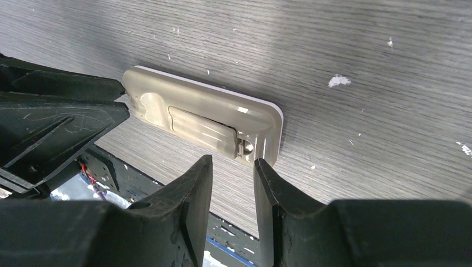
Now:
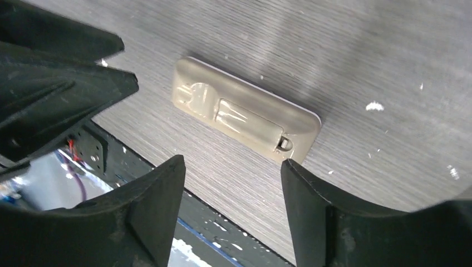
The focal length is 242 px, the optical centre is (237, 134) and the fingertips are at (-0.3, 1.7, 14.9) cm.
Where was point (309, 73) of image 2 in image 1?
[253, 55]
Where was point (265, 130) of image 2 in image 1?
[218, 134]
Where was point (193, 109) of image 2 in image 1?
[152, 121]
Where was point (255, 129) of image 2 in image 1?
[210, 135]
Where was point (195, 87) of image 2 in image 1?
[145, 97]
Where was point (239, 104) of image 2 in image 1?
[187, 109]
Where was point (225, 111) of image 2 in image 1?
[178, 119]
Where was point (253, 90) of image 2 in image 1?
[199, 90]
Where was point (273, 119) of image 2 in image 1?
[224, 120]
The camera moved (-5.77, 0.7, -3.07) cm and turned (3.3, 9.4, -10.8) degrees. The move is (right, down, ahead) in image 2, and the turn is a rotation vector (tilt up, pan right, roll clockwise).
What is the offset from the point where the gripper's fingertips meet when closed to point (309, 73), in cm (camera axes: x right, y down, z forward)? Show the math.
In image 1: (253, 55)
Lens distortion: small
With the camera's turn undone = (253, 55) rotated by (-3.3, -9.4, 10.8) degrees = (226, 71)
Shift in x = 226 − 309 = -83 px
Pixels from centre = 226 − 237 = -11 px
Depth = (focal length × move right − pixels from centre × move ahead) ÷ shift = (242 × (-5.77) − (-11) × (-3.07)) ÷ (-83) = (-1396.34 − 33.77) ÷ (-83) = -1430.11 ÷ (-83) = 17.2 cm
Right of the camera = (x − centre x) × depth ÷ focal length = (309 − 237) × 17.2 ÷ 242 = 5.1 cm
Down from the camera = (y − centre y) × depth ÷ focal length = (73 − 134) × 17.2 ÷ 242 = -4.3 cm
Offset = (right, down, depth) − fingertips = (5.1, -4.3, 17.2) − (-0.3, 1.7, 14.9) = (5.4, -6.0, 2.3) cm
If I closed now, would that point be between the fingertips? no
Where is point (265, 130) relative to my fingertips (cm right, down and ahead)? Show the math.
In image 1: (218, 134)
Lens distortion: small
With the camera's turn undone = (218, 134) rotated by (-3.3, -9.4, 10.8) degrees = (176, 141)
Shift in x = 176 − 265 = -89 px
Pixels from centre = 176 − 237 = -61 px
Depth = (focal length × move right − pixels from centre × move ahead) ÷ shift = (242 × (-5.77) − (-61) × (-3.07)) ÷ (-89) = (-1396.34 − 187.27) ÷ (-89) = -1583.61 ÷ (-89) = 17.8 cm
Right of the camera = (x − centre x) × depth ÷ focal length = (265 − 237) × 17.8 ÷ 242 = 2.1 cm
Down from the camera = (y − centre y) × depth ÷ focal length = (130 − 134) × 17.8 ÷ 242 = -0.3 cm
Offset = (right, down, depth) − fingertips = (2.1, -0.3, 17.8) − (-0.3, 1.7, 14.9) = (2.4, -2.0, 2.9) cm
If I closed now, would that point be between the fingertips? no
